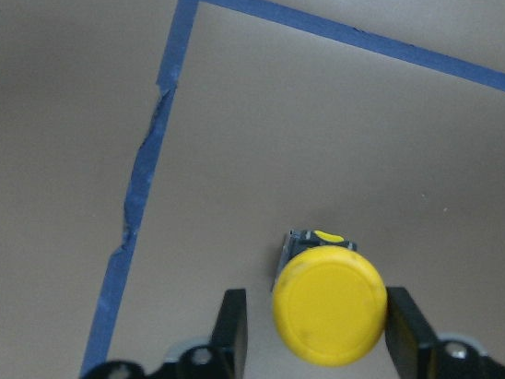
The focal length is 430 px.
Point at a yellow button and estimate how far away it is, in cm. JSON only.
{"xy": [329, 293], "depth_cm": 13.9}
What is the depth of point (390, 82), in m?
0.229
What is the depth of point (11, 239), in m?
0.193
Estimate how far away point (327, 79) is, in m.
0.223
